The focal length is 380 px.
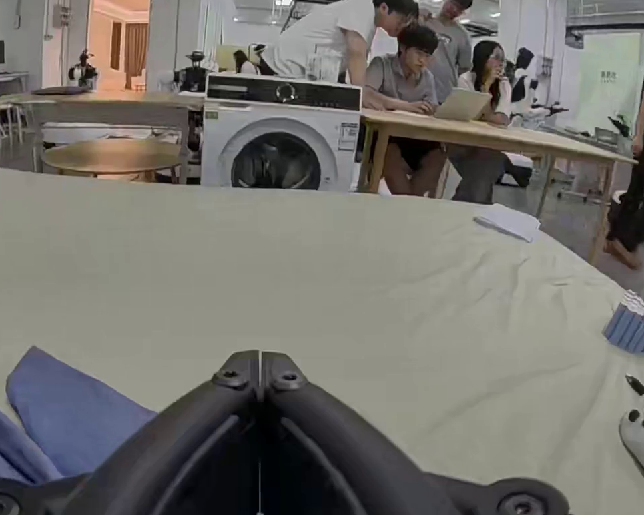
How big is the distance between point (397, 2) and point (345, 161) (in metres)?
1.008

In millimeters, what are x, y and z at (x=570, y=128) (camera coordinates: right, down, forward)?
(3237, -1444, 4035)

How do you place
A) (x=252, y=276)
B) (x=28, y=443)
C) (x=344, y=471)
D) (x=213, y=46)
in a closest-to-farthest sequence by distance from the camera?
(x=344, y=471), (x=28, y=443), (x=252, y=276), (x=213, y=46)

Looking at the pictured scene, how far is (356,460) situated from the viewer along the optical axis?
80 mm

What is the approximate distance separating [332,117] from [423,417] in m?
1.180

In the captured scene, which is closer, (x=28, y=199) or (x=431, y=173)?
(x=28, y=199)

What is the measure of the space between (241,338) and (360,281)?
21.8 centimetres

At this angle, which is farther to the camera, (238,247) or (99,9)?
(99,9)

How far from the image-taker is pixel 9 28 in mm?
3629

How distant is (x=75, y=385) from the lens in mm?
282

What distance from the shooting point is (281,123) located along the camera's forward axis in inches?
51.06

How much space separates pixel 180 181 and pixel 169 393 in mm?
1441

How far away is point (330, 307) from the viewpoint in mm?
491

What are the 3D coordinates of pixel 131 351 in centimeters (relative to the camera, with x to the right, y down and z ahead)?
(-18.9, 10.3, 35.1)

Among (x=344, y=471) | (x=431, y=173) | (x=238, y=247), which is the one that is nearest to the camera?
(x=344, y=471)

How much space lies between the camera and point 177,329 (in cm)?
40.0

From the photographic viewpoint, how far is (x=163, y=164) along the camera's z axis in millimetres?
1535

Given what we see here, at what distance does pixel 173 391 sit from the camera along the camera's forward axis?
321mm

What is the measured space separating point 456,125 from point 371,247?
1.150 metres

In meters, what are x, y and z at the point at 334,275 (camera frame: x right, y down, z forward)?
(0.018, 0.028, 0.572)

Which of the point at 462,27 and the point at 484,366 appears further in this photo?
the point at 462,27

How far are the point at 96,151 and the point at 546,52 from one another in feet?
22.177

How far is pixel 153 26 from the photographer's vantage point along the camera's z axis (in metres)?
4.797
